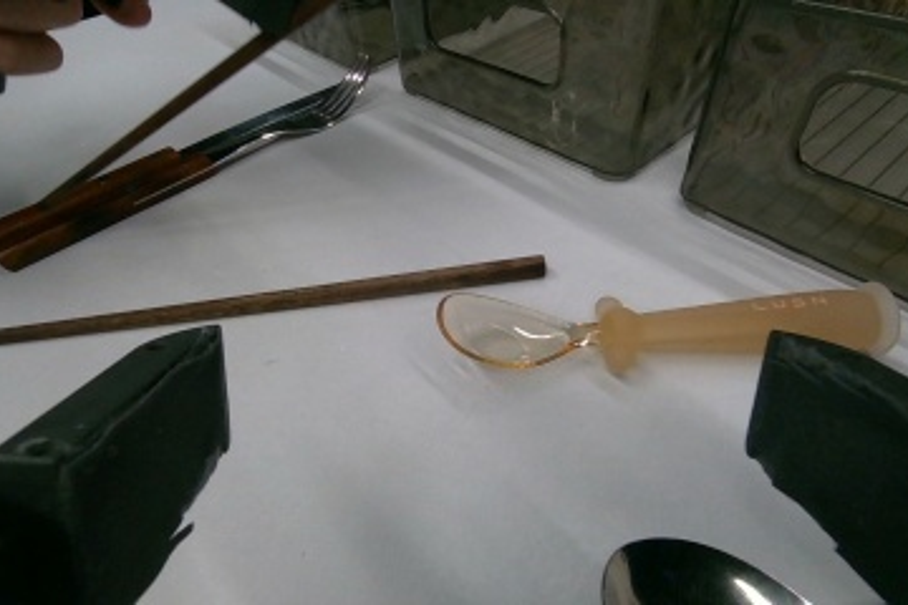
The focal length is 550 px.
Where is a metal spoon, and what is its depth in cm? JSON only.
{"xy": [664, 570], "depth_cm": 11.0}
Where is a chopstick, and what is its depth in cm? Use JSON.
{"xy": [500, 270], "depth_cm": 19.7}
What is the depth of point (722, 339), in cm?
16.0
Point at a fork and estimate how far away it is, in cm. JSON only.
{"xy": [109, 197], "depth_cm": 25.1}
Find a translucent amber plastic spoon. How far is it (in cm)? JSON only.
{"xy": [510, 336], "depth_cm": 17.7}
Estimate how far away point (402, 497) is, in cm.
14.5
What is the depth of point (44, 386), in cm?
18.7
